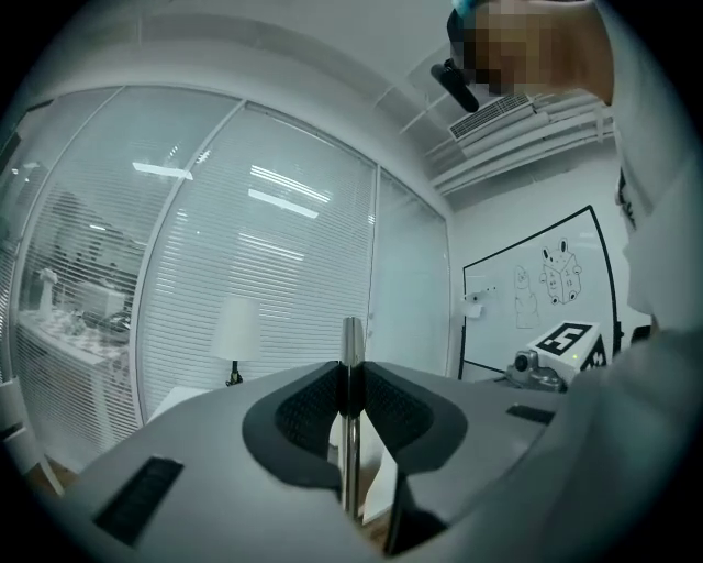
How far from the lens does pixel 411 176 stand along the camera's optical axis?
60.51 inches

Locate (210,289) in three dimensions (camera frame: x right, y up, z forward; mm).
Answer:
(-590, -34, 579)

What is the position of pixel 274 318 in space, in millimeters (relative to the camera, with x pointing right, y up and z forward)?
(-351, -169, 714)

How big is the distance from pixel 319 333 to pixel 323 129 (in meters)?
1.405

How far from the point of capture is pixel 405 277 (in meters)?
1.232

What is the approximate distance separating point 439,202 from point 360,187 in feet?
4.231

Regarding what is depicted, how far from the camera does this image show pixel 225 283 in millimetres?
617

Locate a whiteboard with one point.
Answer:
(549, 276)

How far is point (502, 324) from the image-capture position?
975 millimetres

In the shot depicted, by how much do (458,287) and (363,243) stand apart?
137.5 cm

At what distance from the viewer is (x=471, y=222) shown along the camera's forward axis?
1794mm

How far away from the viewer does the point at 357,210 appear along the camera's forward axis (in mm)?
1071

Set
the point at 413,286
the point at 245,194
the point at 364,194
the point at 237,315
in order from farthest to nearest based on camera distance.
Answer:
the point at 413,286
the point at 364,194
the point at 245,194
the point at 237,315

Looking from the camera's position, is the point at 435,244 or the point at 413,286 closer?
the point at 413,286

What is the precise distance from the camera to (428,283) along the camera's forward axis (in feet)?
4.633

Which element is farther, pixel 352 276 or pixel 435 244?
pixel 435 244

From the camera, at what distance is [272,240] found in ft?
2.467

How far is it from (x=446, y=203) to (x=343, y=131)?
1610 millimetres
